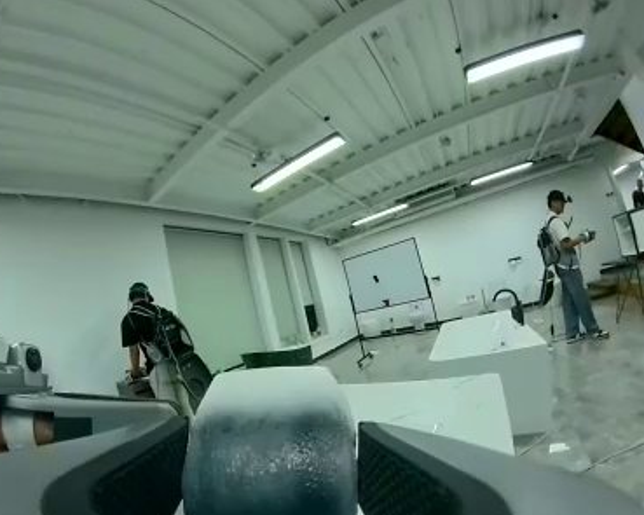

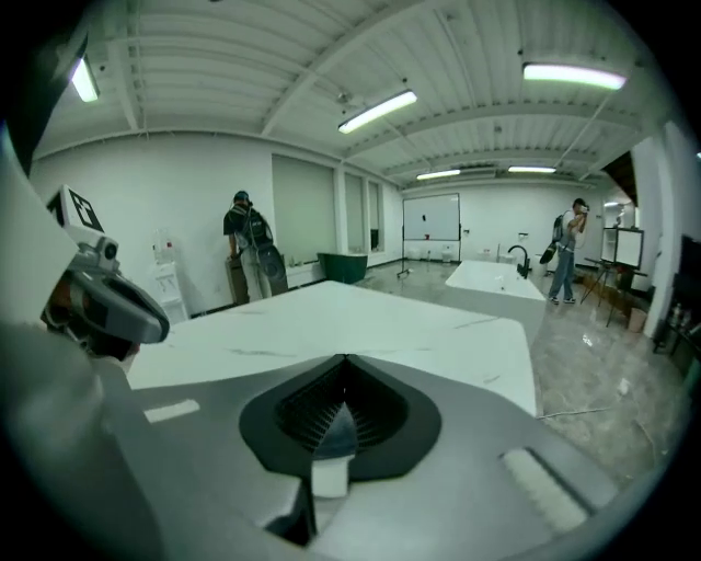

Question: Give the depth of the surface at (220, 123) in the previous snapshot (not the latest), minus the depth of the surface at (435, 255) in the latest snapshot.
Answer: -2.99 m

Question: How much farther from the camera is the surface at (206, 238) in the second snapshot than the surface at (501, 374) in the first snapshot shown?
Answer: 0.53 m

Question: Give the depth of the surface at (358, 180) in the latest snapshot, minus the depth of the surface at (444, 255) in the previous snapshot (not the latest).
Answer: -1.26 m

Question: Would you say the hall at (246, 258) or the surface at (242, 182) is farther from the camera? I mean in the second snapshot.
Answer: the surface at (242, 182)

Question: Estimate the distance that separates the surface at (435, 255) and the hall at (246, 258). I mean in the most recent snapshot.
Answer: 5.29 m

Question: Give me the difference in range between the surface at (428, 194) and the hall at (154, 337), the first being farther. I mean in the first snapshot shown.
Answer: 3.54 m

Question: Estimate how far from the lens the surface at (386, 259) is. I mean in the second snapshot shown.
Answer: 5.26 m

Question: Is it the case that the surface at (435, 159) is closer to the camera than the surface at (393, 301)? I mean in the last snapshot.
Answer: no

